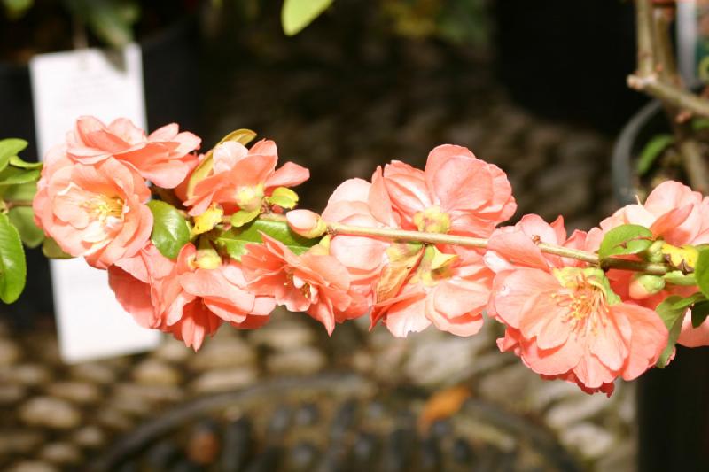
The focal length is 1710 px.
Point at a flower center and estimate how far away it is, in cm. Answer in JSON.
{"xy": [582, 303], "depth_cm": 40.8}
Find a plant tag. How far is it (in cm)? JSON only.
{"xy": [54, 119], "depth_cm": 81.0}
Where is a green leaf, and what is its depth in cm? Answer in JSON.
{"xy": [253, 236], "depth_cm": 42.8}
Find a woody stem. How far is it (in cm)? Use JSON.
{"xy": [483, 245], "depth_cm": 41.2}
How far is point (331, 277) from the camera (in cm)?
40.9
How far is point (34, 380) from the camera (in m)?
0.871
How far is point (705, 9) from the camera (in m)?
0.839
